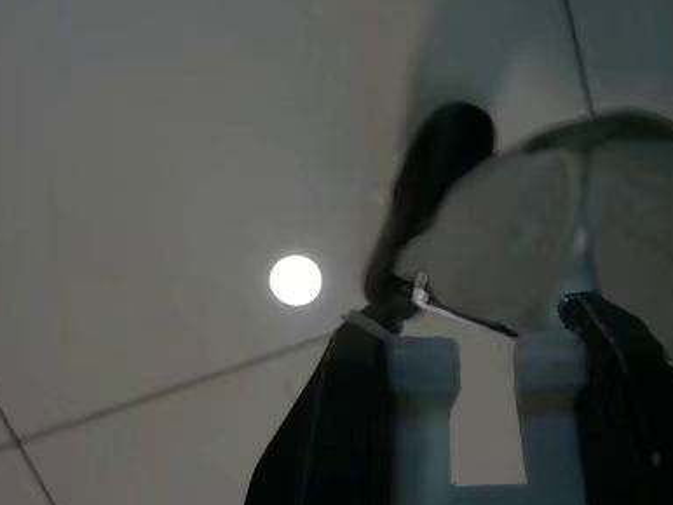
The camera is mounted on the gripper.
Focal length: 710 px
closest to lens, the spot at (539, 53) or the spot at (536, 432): the spot at (536, 432)
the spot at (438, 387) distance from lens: 9.3 cm
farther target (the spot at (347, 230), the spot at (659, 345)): the spot at (347, 230)
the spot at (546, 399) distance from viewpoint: 9.2 cm
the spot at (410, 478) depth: 8.9 cm
